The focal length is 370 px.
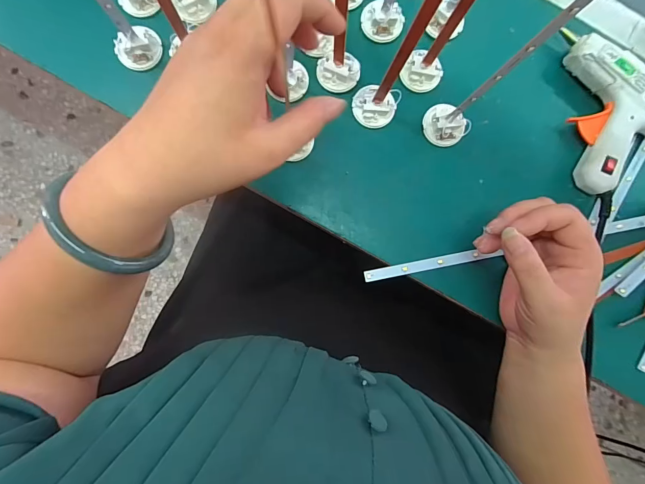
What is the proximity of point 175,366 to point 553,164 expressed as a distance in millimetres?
365

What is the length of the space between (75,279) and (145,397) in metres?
0.081

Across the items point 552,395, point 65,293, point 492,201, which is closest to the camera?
point 65,293

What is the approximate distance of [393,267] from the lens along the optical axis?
1.102ft

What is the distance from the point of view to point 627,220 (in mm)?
350

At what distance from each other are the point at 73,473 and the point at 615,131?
1.471 ft

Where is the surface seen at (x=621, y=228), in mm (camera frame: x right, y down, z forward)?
(272, -13, 342)

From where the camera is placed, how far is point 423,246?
33.8cm

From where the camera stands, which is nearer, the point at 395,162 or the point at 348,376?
the point at 348,376

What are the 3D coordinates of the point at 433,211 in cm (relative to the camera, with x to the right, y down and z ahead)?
(10.1, -2.8, 33.7)

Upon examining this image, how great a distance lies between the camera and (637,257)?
0.350 meters

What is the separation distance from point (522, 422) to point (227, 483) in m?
0.269

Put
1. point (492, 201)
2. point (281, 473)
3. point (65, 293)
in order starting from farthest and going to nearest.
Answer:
point (492, 201) → point (65, 293) → point (281, 473)

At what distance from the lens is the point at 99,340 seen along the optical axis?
264 mm

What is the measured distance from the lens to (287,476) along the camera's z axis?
0.164 m

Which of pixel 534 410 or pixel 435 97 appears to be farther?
pixel 435 97

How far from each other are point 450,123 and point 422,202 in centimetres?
7.2

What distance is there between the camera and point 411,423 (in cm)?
21.9

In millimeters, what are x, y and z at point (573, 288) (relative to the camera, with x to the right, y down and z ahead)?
(178, 33, 265)

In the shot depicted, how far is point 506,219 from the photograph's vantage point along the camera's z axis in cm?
28.1

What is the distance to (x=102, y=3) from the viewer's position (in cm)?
26.4

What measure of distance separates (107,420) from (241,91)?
0.155m
